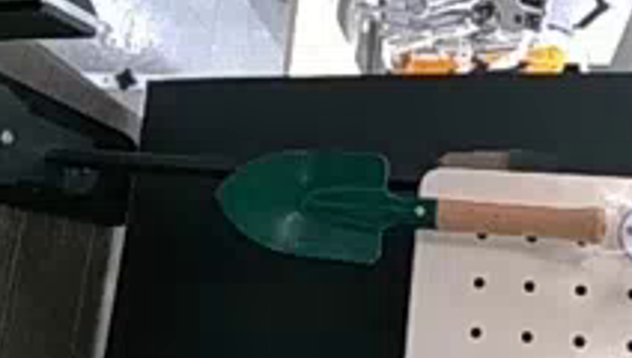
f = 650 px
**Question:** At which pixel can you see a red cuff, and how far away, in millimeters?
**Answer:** This image doesn't seem to have a red cuff in it.

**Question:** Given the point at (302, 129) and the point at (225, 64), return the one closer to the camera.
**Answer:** The point at (302, 129).

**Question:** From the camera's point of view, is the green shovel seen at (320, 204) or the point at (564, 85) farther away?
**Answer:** The point at (564, 85).

